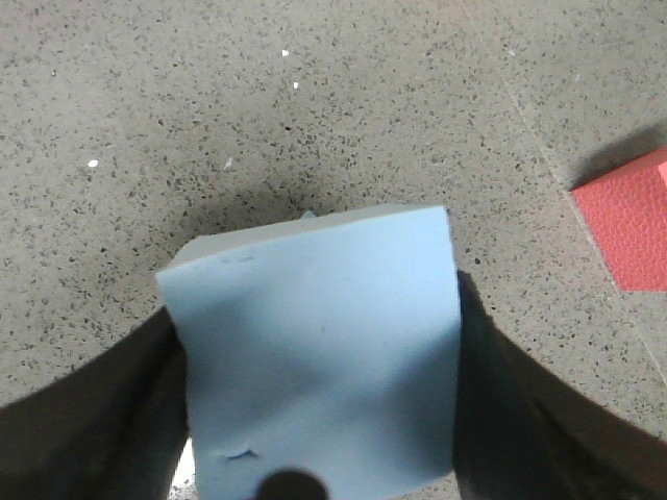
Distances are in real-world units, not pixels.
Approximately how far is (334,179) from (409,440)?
0.165 m

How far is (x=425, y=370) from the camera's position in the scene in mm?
108

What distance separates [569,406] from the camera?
0.078 m

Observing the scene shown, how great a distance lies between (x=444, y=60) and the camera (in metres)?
0.277

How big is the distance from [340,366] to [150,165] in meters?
0.176

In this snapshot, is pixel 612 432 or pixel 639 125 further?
pixel 639 125

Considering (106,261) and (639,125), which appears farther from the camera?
(639,125)

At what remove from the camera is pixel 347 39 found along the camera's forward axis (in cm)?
27.0

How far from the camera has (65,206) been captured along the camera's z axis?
23.6 centimetres

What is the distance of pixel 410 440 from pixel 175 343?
53 mm

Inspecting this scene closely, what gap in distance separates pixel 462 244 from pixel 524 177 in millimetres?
52

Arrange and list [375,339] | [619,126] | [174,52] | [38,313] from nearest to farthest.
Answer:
[375,339] → [38,313] → [174,52] → [619,126]

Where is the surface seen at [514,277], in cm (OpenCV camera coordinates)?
(9.4, 2.7, 26.7)

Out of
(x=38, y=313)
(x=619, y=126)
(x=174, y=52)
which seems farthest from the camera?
(x=619, y=126)

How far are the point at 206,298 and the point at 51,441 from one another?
39 mm

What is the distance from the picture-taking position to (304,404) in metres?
0.105

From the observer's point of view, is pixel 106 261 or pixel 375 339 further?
pixel 106 261

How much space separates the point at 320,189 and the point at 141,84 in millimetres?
100

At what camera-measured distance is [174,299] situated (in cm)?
9.8

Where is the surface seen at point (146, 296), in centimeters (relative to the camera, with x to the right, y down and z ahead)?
(-8.7, 3.2, 23.7)

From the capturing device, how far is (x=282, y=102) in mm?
259

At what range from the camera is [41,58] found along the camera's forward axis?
24.3cm

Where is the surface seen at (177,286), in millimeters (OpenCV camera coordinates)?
(-30, 12, 98)
